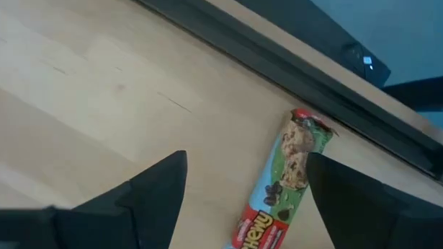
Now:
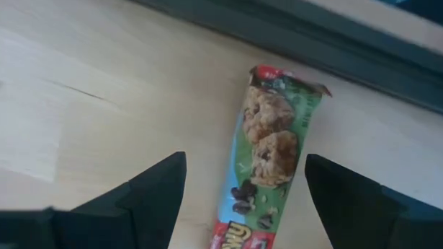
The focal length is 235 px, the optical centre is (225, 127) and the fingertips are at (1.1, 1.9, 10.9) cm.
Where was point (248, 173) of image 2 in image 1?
[279, 177]
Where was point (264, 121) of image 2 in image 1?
[296, 143]
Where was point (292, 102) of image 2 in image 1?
[314, 135]
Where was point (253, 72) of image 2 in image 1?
[293, 112]
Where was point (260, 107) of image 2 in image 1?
[294, 134]
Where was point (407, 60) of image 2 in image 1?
[388, 124]
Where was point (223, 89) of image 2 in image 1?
[269, 119]
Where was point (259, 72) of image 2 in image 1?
[297, 113]
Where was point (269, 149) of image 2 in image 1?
[296, 162]
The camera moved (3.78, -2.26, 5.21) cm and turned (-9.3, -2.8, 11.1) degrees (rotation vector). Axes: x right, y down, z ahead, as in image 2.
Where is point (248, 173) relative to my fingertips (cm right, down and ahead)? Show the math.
In image 1: (279, 177)
Lens distortion: small
Without the rotation = (279, 177) rotated by (9.3, 2.8, -11.1) degrees = (295, 126)
Parallax in x = 295 - 248 = 47 px
Pixels from centre = 295 - 225 = 70 px
Depth = (focal length * move right - pixels from centre * move ahead) / parallax = (235 * 3.78 - 70 * 5.21) / 47 = (888.3 - 364.7) / 47 = 523.6 / 47 = 11.1 cm
Right of the camera = (x - centre x) * depth / focal length = (248 - 225) * 11.1 / 235 = 1.1 cm
Down from the camera = (y - centre y) * depth / focal length = (173 - 127) * 11.1 / 235 = 2.2 cm
From the fingertips = (right, down, depth) - fingertips = (1.1, 2.2, 11.1) - (1.1, 1.9, 10.9) = (0.0, 0.3, 0.2) cm
Would closing now pinch that exact spot? yes
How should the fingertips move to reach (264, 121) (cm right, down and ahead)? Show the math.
In image 1: (296, 143)
Lens distortion: small
Without the rotation = (296, 143) rotated by (9.3, 2.8, -11.1) degrees = (307, 89)
Parallax in x = 307 - 264 = 43 px
Pixels from centre = 307 - 225 = 82 px
Depth = (focal length * move right - pixels from centre * move ahead) / parallax = (235 * 3.78 - 82 * 5.21) / 43 = (888.3 - 427.22) / 43 = 461.08 / 43 = 10.7 cm
Right of the camera = (x - centre x) * depth / focal length = (264 - 225) * 10.7 / 235 = 1.8 cm
Down from the camera = (y - centre y) * depth / focal length = (121 - 127) * 10.7 / 235 = -0.3 cm
From the fingertips = (right, down, depth) - fingertips = (1.8, -0.3, 10.7) - (1.1, 1.9, 10.9) = (0.7, -2.2, -0.2) cm
Would closing now pinch that exact spot? no
